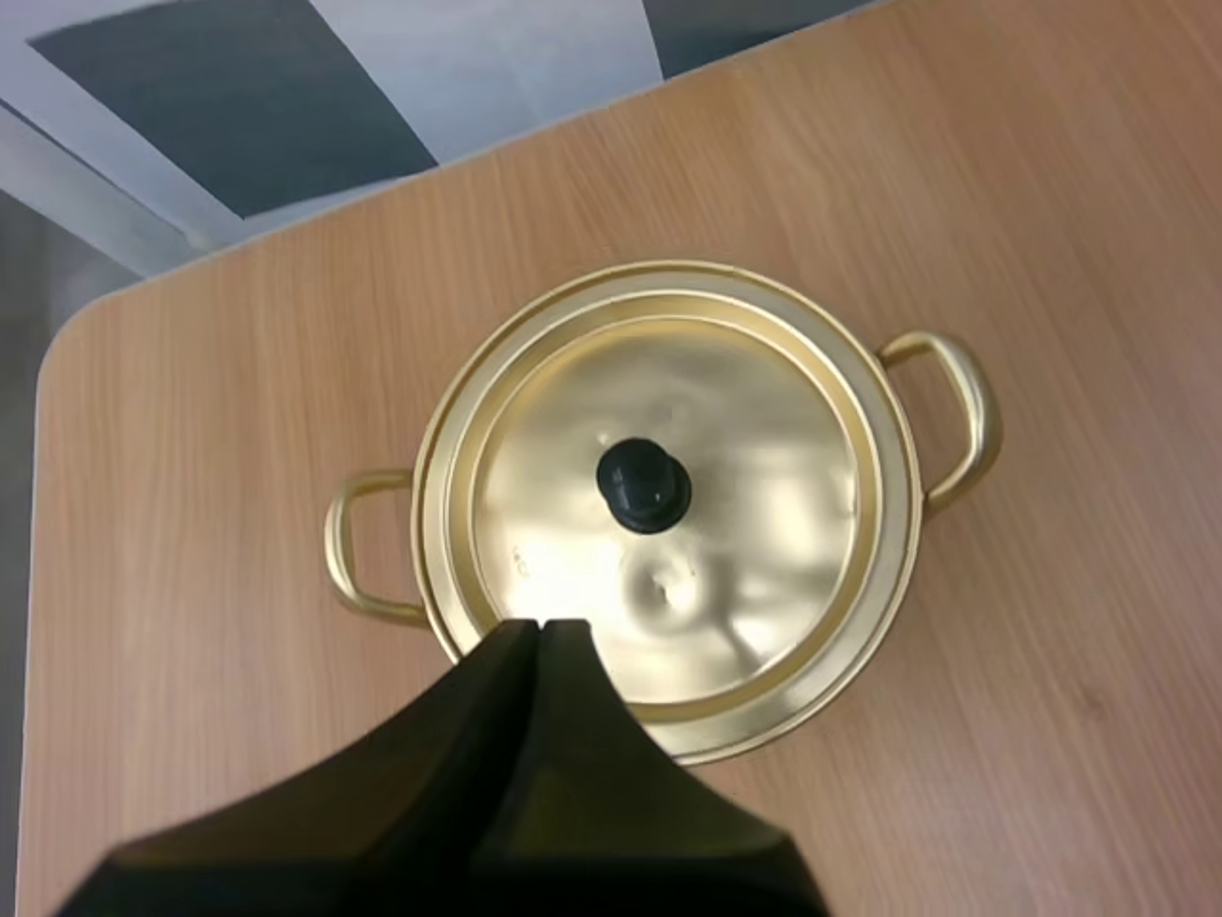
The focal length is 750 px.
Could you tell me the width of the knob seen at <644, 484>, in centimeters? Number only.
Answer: 2.6
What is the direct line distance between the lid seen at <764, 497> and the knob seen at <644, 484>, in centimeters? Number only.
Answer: 4.5
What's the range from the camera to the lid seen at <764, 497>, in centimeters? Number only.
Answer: 24.3
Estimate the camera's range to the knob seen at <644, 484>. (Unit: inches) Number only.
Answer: 8.8
